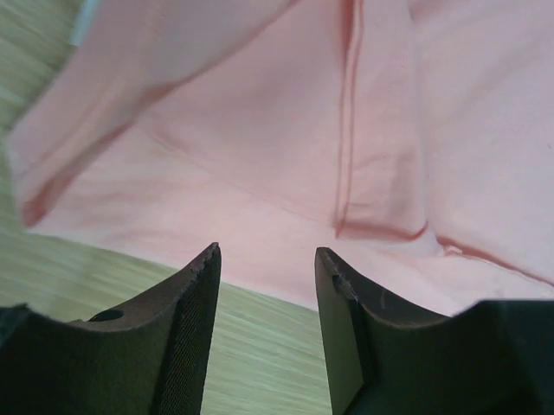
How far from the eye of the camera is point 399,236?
0.264 metres

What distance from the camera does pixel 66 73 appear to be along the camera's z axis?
0.169 meters

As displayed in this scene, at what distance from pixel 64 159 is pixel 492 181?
0.291 metres

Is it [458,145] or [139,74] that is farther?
[458,145]

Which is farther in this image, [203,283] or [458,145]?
[458,145]

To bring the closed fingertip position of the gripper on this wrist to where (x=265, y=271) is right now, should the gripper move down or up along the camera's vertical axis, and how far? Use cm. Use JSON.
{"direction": "down", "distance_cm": 3.0}

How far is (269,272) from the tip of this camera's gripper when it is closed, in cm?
11.7

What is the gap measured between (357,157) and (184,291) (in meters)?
0.163

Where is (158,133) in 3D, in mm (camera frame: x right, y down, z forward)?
(-68, -43, 192)

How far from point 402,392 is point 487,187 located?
24.8 centimetres

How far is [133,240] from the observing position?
226 millimetres

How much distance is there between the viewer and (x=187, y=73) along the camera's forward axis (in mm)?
179

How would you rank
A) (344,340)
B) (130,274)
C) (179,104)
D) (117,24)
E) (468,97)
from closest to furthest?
(344,340)
(117,24)
(179,104)
(468,97)
(130,274)

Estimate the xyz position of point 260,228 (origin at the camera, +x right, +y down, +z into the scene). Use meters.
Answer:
(-0.012, 0.013, 0.239)

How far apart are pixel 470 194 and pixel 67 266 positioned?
0.295 m

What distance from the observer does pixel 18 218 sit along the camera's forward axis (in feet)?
0.665

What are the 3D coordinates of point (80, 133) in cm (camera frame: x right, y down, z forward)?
(-10.8, -4.2, 18.5)

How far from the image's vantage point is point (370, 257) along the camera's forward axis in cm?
27.4

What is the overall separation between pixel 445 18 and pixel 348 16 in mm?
57

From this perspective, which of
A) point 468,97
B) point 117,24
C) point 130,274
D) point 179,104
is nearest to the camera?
point 117,24

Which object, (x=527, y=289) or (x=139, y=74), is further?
(x=527, y=289)

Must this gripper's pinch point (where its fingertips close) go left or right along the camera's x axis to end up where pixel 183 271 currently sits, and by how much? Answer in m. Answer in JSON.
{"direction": "left", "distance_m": 0.027}

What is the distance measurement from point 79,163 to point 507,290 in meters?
0.382

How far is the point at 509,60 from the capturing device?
209 millimetres

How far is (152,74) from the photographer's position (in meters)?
0.176

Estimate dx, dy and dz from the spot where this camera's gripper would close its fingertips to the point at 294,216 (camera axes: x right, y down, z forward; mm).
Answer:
(15, -13, 89)

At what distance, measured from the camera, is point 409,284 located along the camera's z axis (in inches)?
11.74
